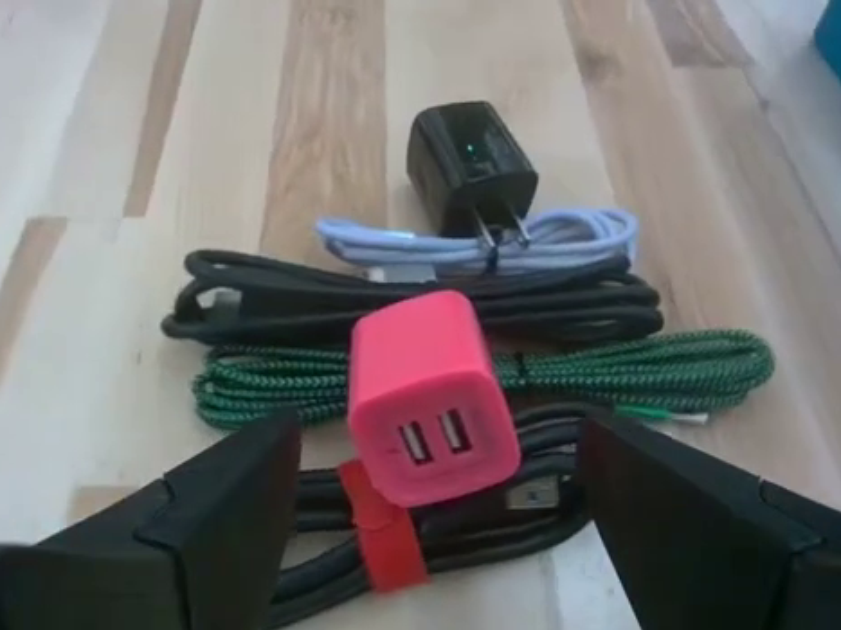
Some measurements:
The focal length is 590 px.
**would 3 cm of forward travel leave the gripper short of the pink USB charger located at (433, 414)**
no

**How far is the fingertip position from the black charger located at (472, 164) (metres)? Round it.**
The gap between the jaw tips and the black charger located at (472, 164) is about 0.11 m.

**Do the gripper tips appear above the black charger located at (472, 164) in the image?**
No.

